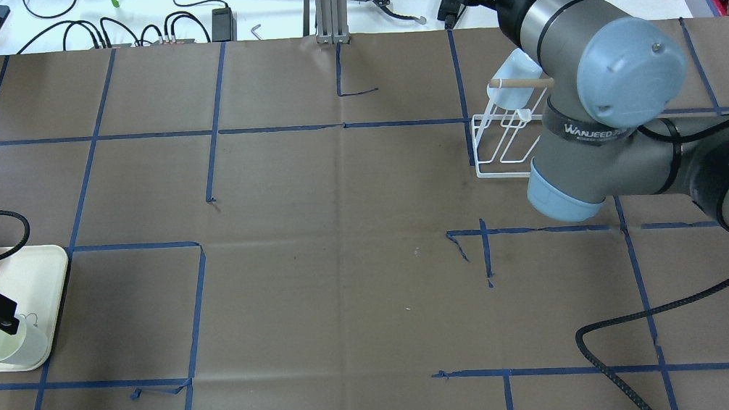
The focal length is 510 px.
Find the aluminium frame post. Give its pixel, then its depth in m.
(331, 1), 0.975 m
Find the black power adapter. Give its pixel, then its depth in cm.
(224, 25), 120.2 cm
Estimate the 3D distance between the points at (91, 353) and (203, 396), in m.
0.206
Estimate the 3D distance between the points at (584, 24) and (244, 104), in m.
0.717
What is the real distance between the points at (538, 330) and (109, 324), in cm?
69.7
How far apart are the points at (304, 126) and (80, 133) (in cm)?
44.9
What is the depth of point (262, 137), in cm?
98.0
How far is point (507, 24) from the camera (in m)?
0.526
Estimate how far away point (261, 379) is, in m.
0.797
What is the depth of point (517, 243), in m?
0.865
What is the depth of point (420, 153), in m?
0.946
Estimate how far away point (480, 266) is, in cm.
84.8
